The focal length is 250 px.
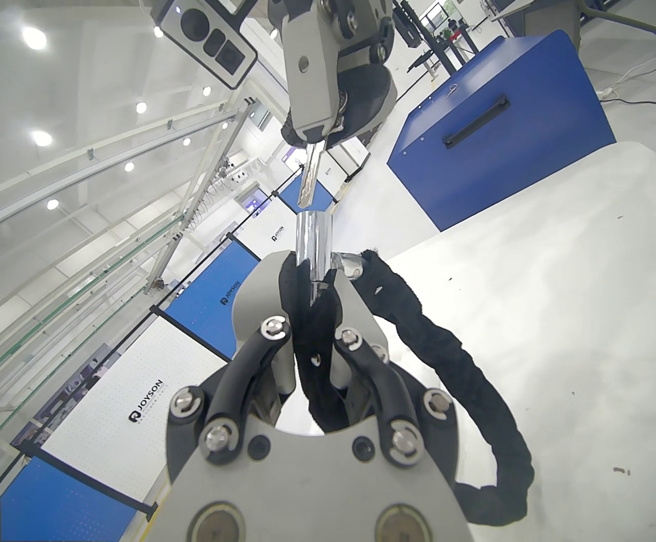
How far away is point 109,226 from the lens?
480.2 cm

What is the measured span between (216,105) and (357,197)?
11.844ft

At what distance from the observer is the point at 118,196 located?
4.649 metres

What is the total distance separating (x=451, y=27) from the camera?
143.94 inches

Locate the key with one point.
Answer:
(311,175)

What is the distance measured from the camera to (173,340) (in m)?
2.550

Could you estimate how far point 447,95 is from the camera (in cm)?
79.8

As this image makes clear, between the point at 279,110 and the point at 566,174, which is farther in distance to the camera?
the point at 279,110

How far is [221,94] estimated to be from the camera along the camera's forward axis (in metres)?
5.095

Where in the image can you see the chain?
[440, 337]

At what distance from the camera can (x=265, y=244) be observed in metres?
3.932

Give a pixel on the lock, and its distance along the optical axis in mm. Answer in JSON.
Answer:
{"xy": [312, 252], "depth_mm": 122}

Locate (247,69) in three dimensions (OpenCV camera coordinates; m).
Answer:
(-0.052, -0.160, 0.182)

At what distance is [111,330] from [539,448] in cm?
639.0

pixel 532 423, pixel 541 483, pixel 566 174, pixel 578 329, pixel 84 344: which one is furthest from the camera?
pixel 84 344

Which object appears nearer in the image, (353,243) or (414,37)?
(414,37)

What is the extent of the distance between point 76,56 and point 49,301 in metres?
4.025

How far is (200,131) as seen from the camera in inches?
203.57

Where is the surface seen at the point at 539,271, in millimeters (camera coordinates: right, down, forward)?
(339, -6, 351)

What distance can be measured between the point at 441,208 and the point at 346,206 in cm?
427.5
